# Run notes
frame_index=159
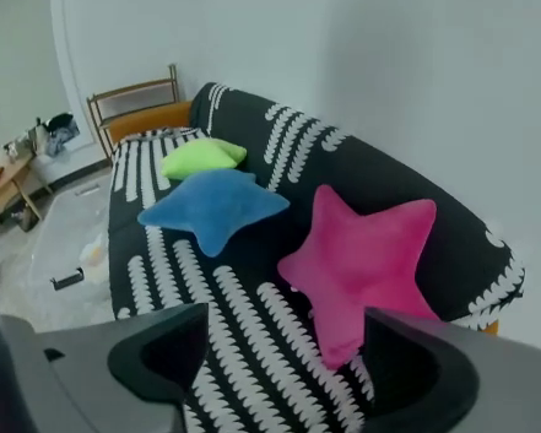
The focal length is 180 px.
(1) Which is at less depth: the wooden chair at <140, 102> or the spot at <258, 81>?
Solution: the spot at <258, 81>
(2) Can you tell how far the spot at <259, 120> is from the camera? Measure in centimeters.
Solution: 61.8 cm
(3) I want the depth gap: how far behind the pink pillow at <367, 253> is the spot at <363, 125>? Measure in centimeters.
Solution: 12.1 cm
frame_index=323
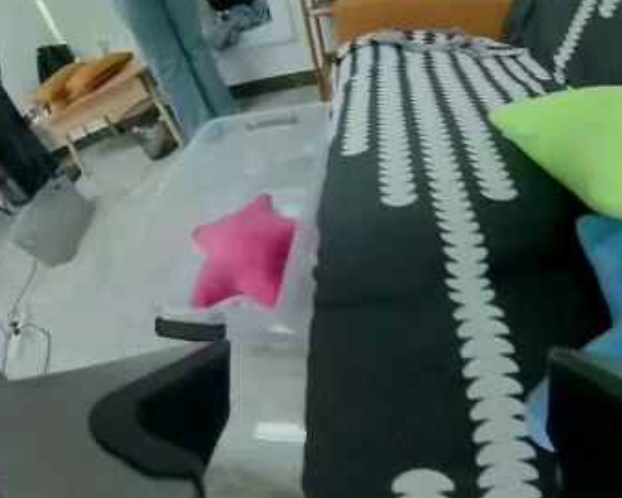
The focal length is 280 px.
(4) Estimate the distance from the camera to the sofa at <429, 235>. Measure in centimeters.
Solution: 30.0 cm
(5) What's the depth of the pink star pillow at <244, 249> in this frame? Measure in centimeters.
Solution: 65.9 cm
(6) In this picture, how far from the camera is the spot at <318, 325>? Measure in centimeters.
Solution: 30.5 cm
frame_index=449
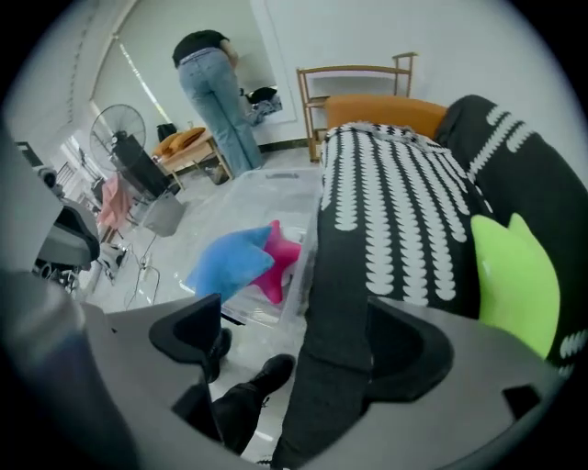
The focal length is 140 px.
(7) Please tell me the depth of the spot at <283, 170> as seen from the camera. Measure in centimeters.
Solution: 65.4 cm
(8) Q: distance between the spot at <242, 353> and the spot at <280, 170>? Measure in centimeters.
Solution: 88.5 cm
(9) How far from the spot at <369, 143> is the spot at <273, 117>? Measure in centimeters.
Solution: 110.8 cm
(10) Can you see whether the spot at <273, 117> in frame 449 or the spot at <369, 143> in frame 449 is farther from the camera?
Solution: the spot at <273, 117> in frame 449
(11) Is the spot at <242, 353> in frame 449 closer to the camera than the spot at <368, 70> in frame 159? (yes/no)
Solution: no
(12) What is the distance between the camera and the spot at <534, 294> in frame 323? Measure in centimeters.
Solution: 22.1 cm
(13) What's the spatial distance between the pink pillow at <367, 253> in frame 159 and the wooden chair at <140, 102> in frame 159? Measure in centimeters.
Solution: 201.2 cm
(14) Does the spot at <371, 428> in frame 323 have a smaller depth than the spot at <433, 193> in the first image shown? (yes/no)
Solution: yes
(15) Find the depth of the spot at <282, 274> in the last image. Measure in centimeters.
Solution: 54.3 cm
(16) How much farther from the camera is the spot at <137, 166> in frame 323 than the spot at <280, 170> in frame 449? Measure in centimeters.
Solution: 85.5 cm
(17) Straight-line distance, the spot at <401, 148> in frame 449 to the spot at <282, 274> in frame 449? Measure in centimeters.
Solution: 65.5 cm
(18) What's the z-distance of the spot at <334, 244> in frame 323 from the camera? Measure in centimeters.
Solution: 35.2 cm
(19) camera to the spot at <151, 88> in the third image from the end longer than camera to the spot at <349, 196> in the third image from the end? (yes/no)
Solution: yes
